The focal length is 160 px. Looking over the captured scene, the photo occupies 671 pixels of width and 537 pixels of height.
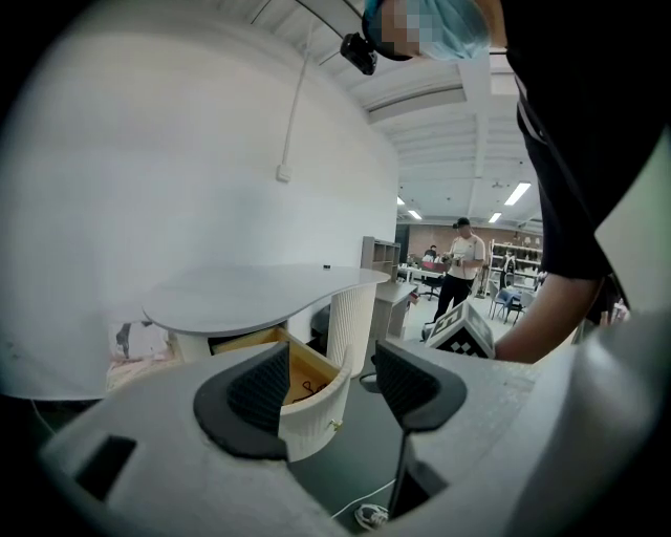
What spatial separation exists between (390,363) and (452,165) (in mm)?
3482

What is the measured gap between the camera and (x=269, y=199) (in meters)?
0.85

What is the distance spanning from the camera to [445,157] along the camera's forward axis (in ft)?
6.71

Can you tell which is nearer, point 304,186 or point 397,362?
point 397,362

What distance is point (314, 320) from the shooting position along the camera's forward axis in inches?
48.69

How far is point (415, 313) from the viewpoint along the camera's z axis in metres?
2.93

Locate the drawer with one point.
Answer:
[314, 404]

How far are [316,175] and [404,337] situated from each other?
2.28 metres

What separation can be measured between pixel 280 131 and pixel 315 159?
0.32 m

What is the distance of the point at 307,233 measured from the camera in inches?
43.29

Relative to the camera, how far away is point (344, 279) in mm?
756

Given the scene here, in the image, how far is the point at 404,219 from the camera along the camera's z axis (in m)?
5.52

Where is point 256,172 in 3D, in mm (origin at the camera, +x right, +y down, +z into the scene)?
(-443, -525, 754)

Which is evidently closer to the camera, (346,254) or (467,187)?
(346,254)

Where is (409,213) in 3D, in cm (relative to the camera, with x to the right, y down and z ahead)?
(257.7, -185.3, 509.1)

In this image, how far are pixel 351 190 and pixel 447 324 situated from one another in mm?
1473

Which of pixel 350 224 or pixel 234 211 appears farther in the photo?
pixel 350 224

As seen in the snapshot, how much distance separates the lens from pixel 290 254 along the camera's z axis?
1.02 meters
